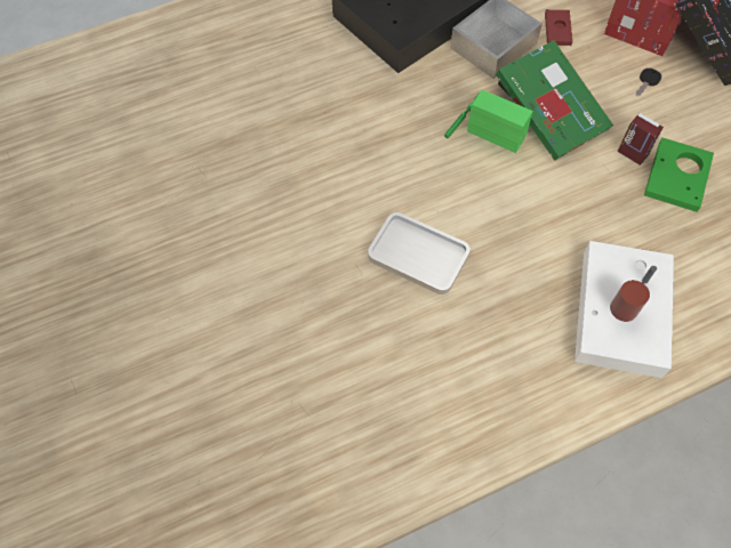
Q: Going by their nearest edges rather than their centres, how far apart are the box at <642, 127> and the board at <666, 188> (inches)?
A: 0.3
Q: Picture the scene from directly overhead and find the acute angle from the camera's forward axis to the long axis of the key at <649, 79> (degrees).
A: 39
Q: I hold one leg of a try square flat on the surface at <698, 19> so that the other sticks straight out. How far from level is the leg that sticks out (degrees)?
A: 1
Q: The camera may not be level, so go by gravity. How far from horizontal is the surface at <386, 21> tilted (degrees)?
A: 1
